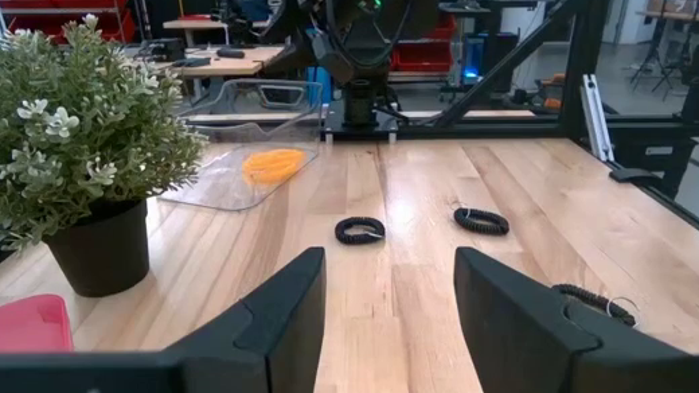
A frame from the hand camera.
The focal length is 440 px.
Measured from the camera, the surface at [31, 92] is 29.3 cm away.
Measured from the camera, the surface at [344, 326] is 35.1 cm away.
Measured from the camera, the surface at [166, 77] is 38.6 cm away.
Measured from the camera, the surface at [362, 341] is 33.5 cm away.
Measured from the camera, the surface at [97, 100] is 31.7 cm away.
Measured from the camera, the surface at [571, 144] is 74.2 cm away.
